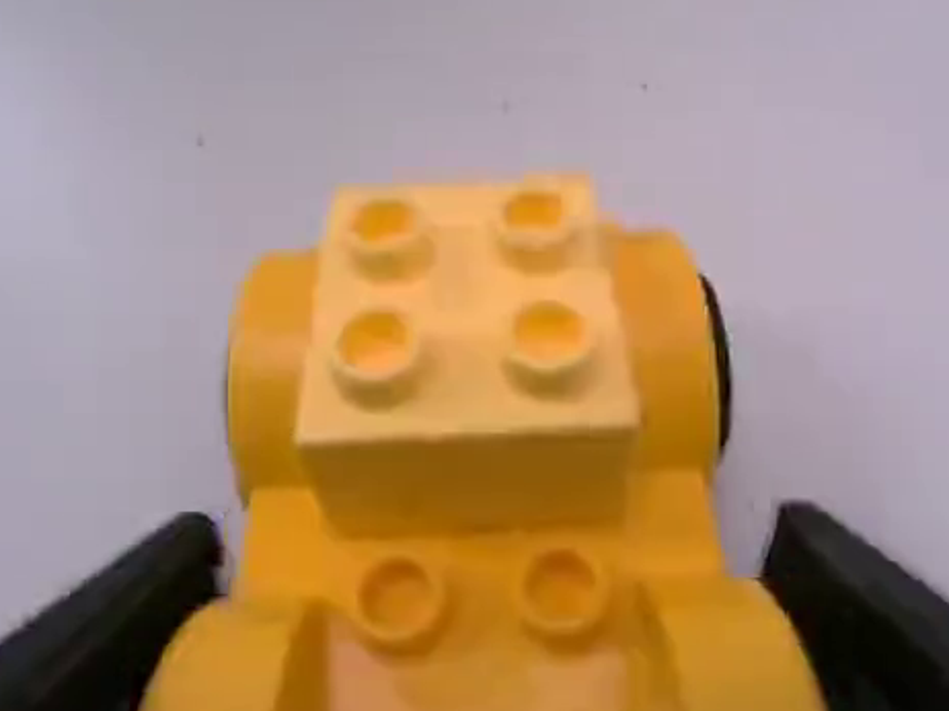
Q: sideways and vertical correction to aim the gripper at the paler yellow block @ [465, 352]?
[A] 0.3 cm to the left, 3.0 cm down
[B] 0.3 cm to the left, 3.0 cm up
A: B
Q: Estimate depth: the paler yellow block @ [465, 352].
[A] 7.8 cm
[B] 1.7 cm
[C] 3.6 cm
A: A
